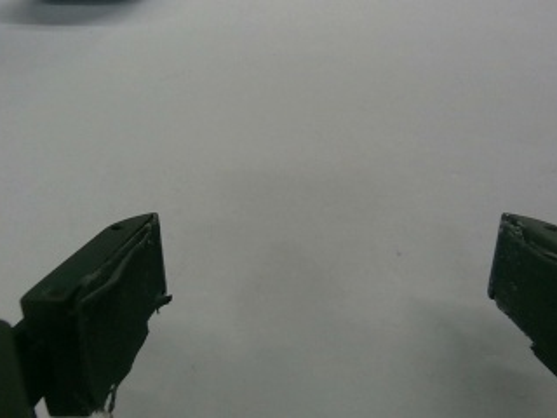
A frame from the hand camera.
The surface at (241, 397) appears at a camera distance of 4 in.
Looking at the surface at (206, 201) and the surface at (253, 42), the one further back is the surface at (253, 42).
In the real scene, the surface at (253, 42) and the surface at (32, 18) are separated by 7 in, point to point.
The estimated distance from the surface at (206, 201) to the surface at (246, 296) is 2 in.
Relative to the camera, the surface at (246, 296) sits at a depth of 5 in.
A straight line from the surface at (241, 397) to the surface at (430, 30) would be 9 in long.
